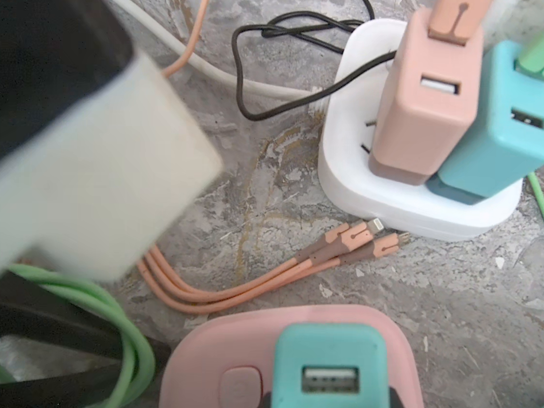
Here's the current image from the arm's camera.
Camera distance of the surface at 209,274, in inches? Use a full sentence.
The distance from the camera to the surface at 209,274 is 6.4 inches.
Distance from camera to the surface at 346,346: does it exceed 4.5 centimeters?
Yes
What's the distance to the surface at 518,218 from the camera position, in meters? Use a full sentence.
The camera is separated from the surface at 518,218 by 0.162 meters.
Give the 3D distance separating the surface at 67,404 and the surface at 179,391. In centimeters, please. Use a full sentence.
The distance of the surface at 67,404 from the surface at 179,391 is about 4.0 centimeters.
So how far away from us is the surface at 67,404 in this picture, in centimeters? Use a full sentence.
Relative to the camera, the surface at 67,404 sits at a depth of 12.4 centimeters.
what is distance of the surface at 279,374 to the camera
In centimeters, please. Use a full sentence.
The surface at 279,374 is at a depth of 6.9 centimeters.
